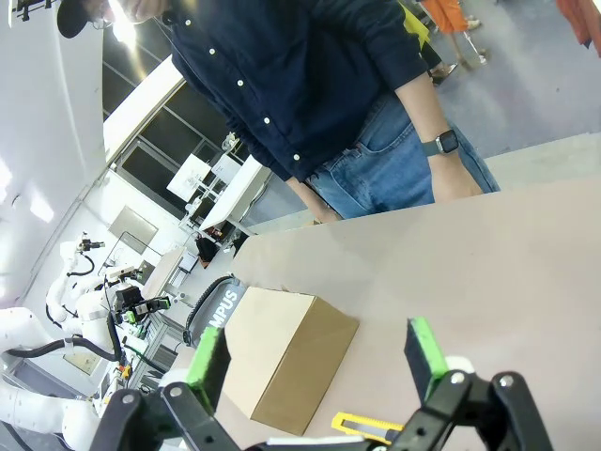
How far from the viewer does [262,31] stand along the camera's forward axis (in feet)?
1.61

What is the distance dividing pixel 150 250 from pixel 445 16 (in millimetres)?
5696

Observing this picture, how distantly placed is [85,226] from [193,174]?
2454 millimetres

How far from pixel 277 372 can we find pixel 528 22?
2898 mm

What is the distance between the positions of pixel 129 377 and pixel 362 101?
7.312ft

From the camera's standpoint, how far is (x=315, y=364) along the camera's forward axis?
0.44 metres

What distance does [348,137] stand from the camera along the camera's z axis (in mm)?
626

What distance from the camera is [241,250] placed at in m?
1.13

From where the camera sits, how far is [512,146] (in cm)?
148.8

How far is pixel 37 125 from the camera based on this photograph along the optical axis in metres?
2.25

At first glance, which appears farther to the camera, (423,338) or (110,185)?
(110,185)

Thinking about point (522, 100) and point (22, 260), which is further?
point (22, 260)

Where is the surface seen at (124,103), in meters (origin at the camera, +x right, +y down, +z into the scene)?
(-3.311, -2.427, 5.468)

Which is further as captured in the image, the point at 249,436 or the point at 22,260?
the point at 22,260

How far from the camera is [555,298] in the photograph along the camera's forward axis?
0.26m

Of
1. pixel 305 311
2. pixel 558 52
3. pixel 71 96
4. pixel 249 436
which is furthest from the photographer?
pixel 71 96

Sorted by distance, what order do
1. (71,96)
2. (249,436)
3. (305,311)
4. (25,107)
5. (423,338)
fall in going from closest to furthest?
(423,338) → (305,311) → (249,436) → (25,107) → (71,96)

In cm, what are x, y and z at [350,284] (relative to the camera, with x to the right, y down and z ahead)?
(8.2, 8.4, 54.6)

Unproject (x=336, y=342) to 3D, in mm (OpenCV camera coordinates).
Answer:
(51, 153, 455)

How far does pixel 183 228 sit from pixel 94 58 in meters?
3.89

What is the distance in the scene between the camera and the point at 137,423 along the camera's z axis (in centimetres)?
8.5

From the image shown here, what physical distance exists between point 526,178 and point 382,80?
1188mm

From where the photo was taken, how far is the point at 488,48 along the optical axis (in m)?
2.19
